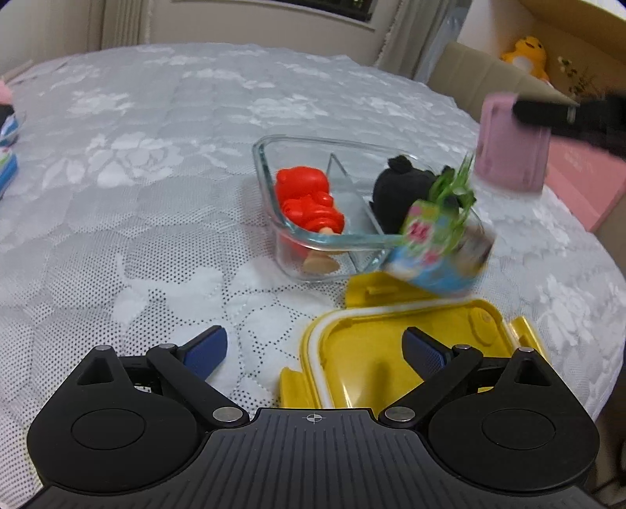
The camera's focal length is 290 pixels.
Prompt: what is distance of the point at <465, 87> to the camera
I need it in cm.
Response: 107.1 cm

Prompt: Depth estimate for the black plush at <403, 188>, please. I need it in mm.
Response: 223 mm

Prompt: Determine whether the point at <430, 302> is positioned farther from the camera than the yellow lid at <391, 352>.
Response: Yes

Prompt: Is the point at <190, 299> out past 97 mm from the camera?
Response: Yes

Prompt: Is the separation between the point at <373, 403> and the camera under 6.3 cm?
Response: No

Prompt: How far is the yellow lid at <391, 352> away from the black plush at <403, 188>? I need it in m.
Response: 0.127 m

